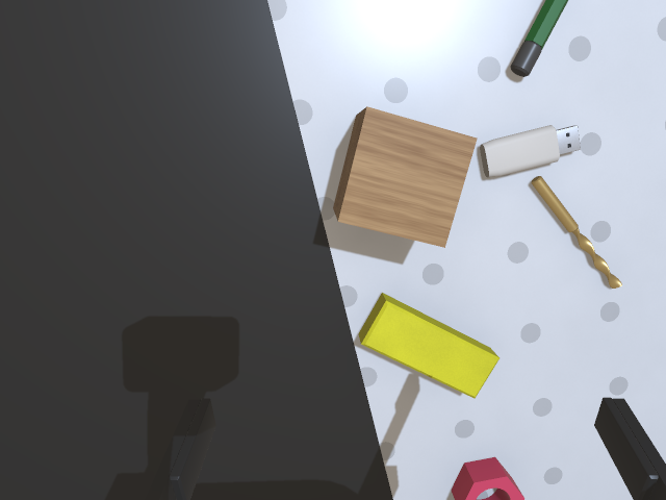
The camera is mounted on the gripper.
further back: the block at (403, 176) or the nut at (483, 479)	the nut
the surface at (400, 469) vs the plug at (528, 149) nearer	the plug at (528, 149)
the block at (403, 176) / the plug at (528, 149) distance	8 cm
depth margin the surface at (336, 409) over the surface at (68, 130)	3 cm
direct distance the surface at (369, 272)–the nut at (483, 479)	13 cm
the surface at (369, 272) distance from lens	24 cm
